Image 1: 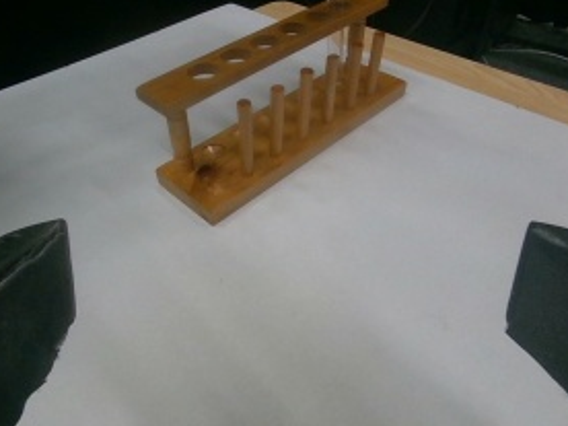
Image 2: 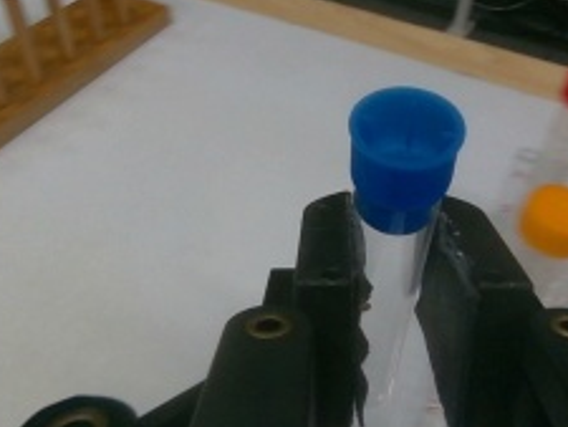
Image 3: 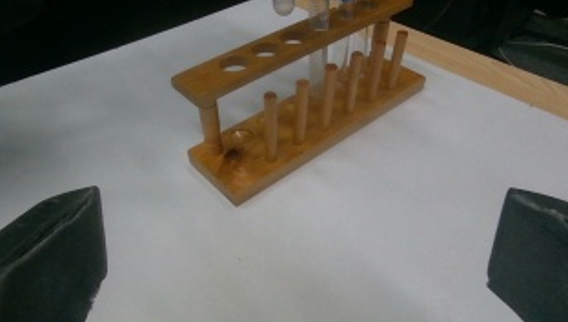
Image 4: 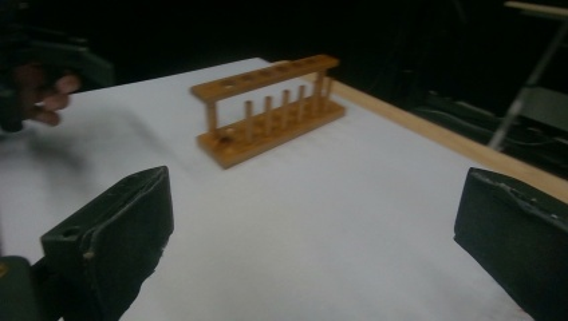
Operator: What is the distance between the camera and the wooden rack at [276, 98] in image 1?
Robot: ~30.7 cm
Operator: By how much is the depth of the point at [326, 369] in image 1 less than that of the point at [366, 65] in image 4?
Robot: 139.6 cm
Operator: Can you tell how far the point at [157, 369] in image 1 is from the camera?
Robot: ~23.7 cm
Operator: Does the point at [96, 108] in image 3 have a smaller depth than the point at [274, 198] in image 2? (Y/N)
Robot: N
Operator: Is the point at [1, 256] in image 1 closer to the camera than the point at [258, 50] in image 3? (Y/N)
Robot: Y
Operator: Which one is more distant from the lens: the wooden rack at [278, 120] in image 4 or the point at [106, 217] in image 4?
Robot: the wooden rack at [278, 120] in image 4
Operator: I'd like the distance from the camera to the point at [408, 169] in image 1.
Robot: ~35.7 cm
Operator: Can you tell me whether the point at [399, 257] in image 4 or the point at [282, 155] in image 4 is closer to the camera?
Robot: the point at [399, 257] in image 4
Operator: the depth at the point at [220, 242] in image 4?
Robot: ~27.2 cm
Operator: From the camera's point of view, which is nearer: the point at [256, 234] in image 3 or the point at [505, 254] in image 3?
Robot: the point at [505, 254] in image 3
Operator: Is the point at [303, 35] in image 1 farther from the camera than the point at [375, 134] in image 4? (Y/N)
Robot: N
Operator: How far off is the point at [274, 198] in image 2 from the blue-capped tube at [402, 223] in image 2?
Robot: ~24.5 cm
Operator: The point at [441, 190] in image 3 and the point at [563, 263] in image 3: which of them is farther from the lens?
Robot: the point at [441, 190] in image 3
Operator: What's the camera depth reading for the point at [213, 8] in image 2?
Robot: ~48.0 cm
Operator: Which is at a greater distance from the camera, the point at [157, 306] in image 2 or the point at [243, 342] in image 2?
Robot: the point at [157, 306] in image 2
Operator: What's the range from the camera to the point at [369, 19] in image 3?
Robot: ~34.6 cm
